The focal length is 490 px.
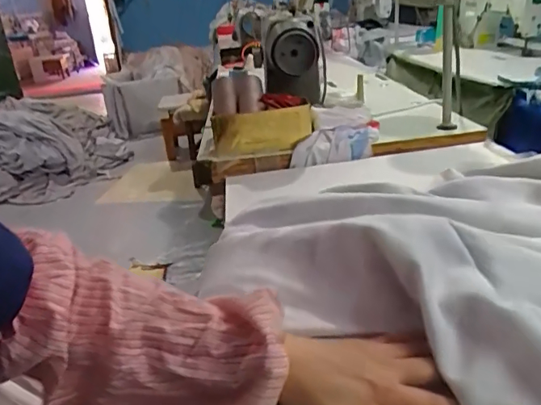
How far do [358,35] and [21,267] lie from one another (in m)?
2.361

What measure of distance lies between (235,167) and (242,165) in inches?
0.55

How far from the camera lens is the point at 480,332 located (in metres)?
0.359

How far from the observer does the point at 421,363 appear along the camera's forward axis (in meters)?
0.369

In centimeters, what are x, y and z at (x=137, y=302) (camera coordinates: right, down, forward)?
(-10.5, 7.9, 38.9)

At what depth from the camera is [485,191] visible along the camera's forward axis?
1.971 feet

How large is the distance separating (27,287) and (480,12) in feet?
6.227

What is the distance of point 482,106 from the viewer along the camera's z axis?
139.5 centimetres

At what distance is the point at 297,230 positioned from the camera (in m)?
0.522

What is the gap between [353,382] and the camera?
0.343m

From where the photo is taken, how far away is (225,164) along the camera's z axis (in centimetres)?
90.8

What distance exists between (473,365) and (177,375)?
212 mm

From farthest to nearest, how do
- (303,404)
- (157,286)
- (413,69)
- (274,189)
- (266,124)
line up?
(413,69) > (266,124) > (274,189) > (157,286) > (303,404)

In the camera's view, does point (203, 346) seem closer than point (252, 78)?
Yes

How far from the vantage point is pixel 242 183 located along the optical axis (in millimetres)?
853

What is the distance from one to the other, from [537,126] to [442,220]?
84.2cm

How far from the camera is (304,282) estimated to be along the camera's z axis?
0.473 meters

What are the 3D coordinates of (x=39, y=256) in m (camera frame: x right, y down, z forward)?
(-0.169, 0.039, 0.362)

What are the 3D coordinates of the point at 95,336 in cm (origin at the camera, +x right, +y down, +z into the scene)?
(-13.1, 10.0, 37.0)

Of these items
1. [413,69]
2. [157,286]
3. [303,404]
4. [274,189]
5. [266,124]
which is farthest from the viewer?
[413,69]

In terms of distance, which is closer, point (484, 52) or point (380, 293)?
point (380, 293)

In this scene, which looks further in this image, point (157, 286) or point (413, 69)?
point (413, 69)

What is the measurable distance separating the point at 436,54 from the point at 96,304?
1718 millimetres
